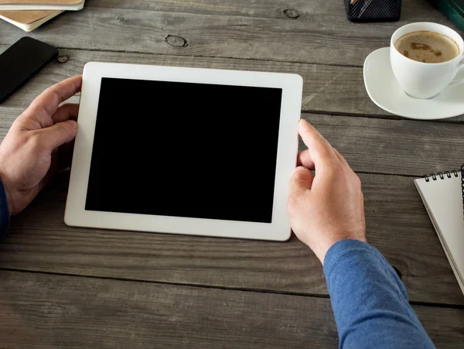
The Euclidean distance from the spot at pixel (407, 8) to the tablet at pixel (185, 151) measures 0.37 m.
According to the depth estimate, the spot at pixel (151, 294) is 0.75 m from the camera.
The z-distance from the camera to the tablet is 0.79 m.
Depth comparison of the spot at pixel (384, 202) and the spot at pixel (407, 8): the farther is the spot at pixel (407, 8).
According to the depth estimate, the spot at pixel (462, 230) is 0.76 m from the camera.
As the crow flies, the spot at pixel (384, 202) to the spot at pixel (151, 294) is 0.27 m.
